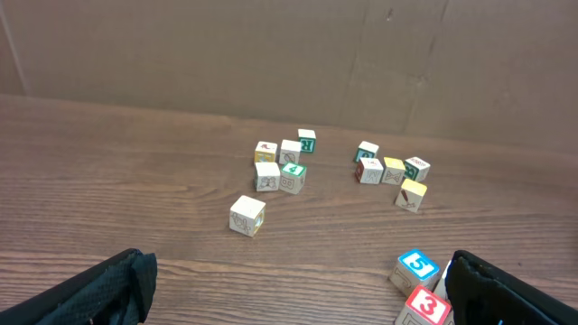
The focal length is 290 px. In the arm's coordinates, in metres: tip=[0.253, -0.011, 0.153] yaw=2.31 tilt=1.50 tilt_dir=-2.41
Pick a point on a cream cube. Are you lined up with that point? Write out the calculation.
Cream cube: at (412, 192)
Spot straight below the gripper: below the image
Gap right in the image ≈ 0.186 m
Gap up in the image ≈ 0.258 m
Image right, in the arm's axes = (cos(yaw), sin(yaw)) = (cos(2.31), sin(2.31)) = (-0.674, 0.739)
Image up, in the arm's axes = (-sin(yaw), cos(yaw)) = (-0.739, -0.674)
Move = gap right * image right + gap up * image up = 0.186 * (-0.674, 0.739) + 0.258 * (-0.739, -0.674) = (-0.316, -0.036) m
Target = tip + move = (0.253, -0.011) + (-0.316, -0.036) = (-0.063, -0.047) m
Length of the move = sqrt((-0.316)^2 + (-0.036)^2) = 0.318 m
Lined up (within 0.02 m)? 0.318 >= 0.02, so no
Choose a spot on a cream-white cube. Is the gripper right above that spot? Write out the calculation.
Cream-white cube: at (247, 208)
Spot straight below the gripper: below the image
Gap right in the image ≈ -0.028 m
Gap up in the image ≈ 0.188 m
Image right, in the arm's axes = (cos(yaw), sin(yaw)) = (cos(2.31), sin(2.31)) = (-0.674, 0.739)
Image up, in the arm's axes = (-sin(yaw), cos(yaw)) = (-0.739, -0.674)
Move = gap right * image right + gap up * image up = -0.028 * (-0.674, 0.739) + 0.188 * (-0.739, -0.674) = (-0.120, -0.147) m
Target = tip + move = (0.253, -0.011) + (-0.120, -0.147) = (0.133, -0.158) m
Length of the move = sqrt((-0.120)^2 + (-0.147)^2) = 0.190 m
Lined up (within 0.02 m)? 0.190 >= 0.02, so no
